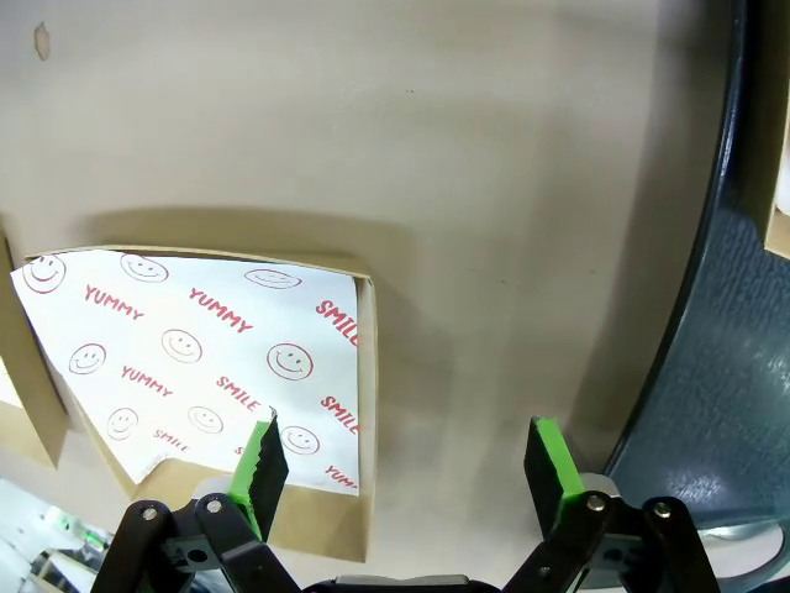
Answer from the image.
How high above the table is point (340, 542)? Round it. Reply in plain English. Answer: Relative to the table, the height of point (340, 542) is 2 centimetres.
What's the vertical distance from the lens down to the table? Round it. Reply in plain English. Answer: The camera is 13 centimetres above the table.
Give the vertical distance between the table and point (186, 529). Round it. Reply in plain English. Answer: Relative to the table, the height of point (186, 529) is 8 centimetres.
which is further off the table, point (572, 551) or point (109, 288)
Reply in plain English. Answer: The one that's higher is point (572, 551).
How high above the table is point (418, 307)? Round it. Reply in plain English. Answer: Measured up from the table, point (418, 307) is at 0 centimetres.
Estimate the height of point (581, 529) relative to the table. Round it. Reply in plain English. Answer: Measured up from the table, point (581, 529) is at 7 centimetres.
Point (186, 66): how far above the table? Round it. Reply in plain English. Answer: Measured up from the table, point (186, 66) is at 0 centimetres.
